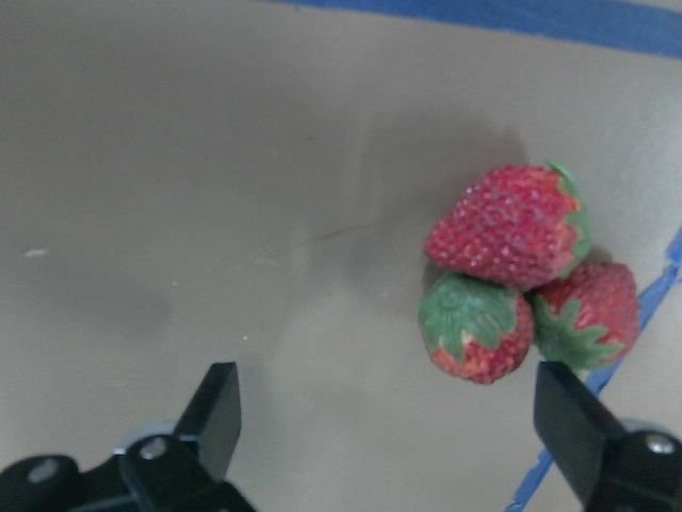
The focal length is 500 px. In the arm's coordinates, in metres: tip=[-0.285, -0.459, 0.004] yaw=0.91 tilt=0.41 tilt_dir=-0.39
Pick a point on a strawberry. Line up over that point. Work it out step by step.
Strawberry: pixel (515, 232)
Spot straight below the gripper: (380, 352)
Offset right in the image: about 0.028 m
Offset up in the image: about 0.058 m
Image right, in the arm's axes = (cos(yaw), sin(yaw)) = (cos(0.91), sin(0.91)) = (0.614, 0.790)
Image up, in the arm's axes = (-sin(yaw), cos(yaw)) = (-0.790, 0.614)
Move = offset right * image right + offset up * image up = 0.028 * (0.614, 0.790) + 0.058 * (-0.790, 0.614) = (-0.029, 0.058) m
Goal = tip + move = (-0.285, -0.459) + (-0.029, 0.058) = (-0.314, -0.401) m
Length of the move = sqrt((-0.029)^2 + 0.058^2) = 0.065 m
Lined up before moving (within 0.02 m)? 0.065 >= 0.02, so no
